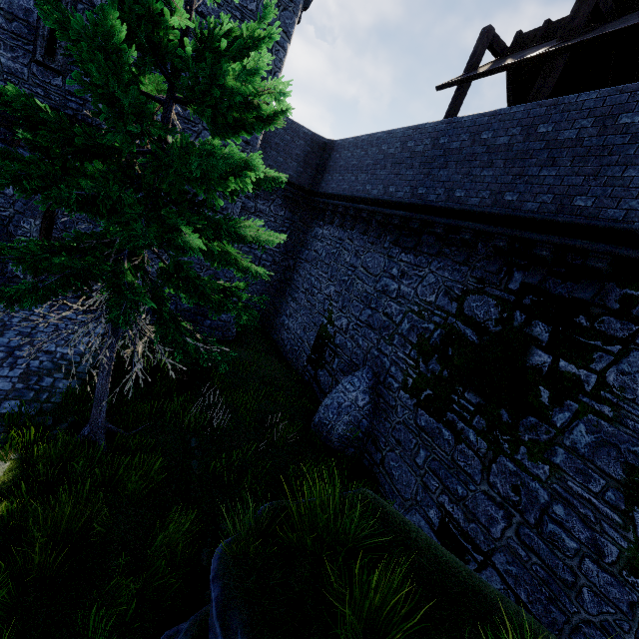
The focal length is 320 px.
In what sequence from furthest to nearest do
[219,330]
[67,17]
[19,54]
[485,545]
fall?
[219,330] > [19,54] > [485,545] > [67,17]

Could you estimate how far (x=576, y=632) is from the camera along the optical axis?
5266 millimetres

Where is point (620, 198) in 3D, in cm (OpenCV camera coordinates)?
(523, -211, 555)

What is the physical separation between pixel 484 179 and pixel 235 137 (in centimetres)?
608

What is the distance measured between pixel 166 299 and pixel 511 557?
8.33 m

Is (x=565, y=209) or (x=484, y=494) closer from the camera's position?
(x=565, y=209)

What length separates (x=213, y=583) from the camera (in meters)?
3.86

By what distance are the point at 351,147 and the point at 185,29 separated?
34.2 ft

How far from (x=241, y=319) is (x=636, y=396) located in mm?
6786

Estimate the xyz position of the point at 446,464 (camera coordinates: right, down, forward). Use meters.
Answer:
(3.10, 3.54, 7.79)

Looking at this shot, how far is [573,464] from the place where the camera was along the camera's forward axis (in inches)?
226

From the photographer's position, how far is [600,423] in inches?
218

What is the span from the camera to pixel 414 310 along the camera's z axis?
381 inches

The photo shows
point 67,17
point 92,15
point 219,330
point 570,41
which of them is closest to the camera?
point 92,15

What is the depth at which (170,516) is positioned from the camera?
5.76m

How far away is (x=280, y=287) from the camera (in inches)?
724

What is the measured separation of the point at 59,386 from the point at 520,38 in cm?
1711

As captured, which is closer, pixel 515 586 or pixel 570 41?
pixel 515 586

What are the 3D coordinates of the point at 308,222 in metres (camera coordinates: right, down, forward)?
(-0.62, -5.26, 17.27)

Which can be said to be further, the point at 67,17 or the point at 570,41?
the point at 570,41

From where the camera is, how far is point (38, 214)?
10.8m

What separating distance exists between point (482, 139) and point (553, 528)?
8.79 m

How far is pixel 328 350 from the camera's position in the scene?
13164 mm
